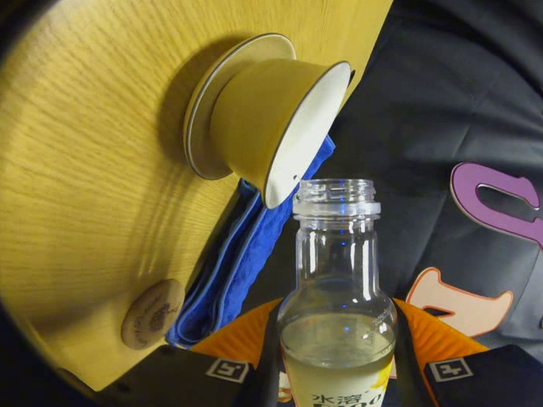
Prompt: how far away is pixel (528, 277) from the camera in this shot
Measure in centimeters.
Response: about 35.6 cm

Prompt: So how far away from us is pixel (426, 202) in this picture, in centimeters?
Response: about 44.3 cm

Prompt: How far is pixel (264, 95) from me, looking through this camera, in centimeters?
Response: about 8.8 cm

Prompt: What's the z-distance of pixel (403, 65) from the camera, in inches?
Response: about 16.7 in

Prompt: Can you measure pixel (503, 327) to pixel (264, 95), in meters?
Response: about 0.782 m

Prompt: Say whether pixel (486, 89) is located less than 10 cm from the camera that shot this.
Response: no

